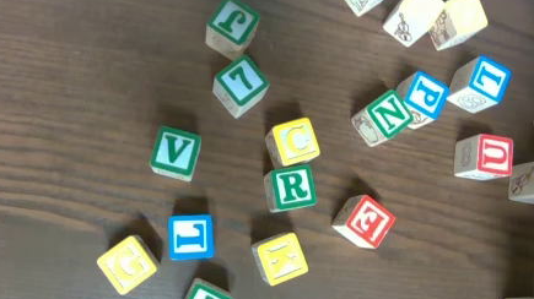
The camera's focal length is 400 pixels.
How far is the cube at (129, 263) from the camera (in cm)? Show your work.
Real size ~ 3.3 cm
Edges: (108, 279), (147, 250)
Apparent size = sqrt((147 - 108)**2 + (279 - 250)**2) = 49 px
Distance = focal length * real size / apparent size = 400 * 3.3 / 49 = 26.9 cm
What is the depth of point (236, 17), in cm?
29.2
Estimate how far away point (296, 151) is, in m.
0.292
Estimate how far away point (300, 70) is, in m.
0.328
